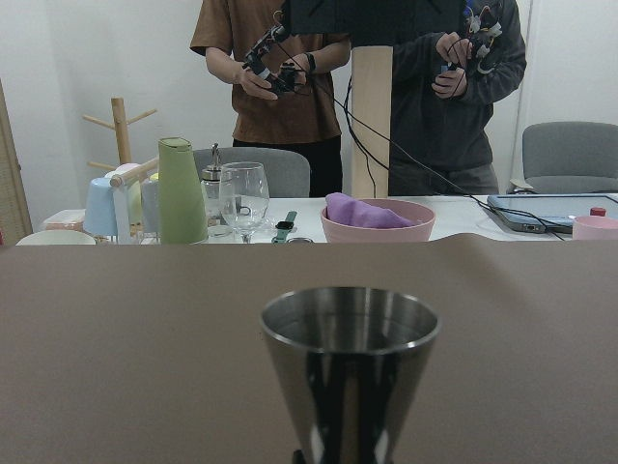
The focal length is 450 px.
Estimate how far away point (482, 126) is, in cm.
147.8
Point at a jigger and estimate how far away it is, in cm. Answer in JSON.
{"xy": [351, 378], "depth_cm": 17.6}
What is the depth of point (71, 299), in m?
0.456
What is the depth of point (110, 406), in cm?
30.2
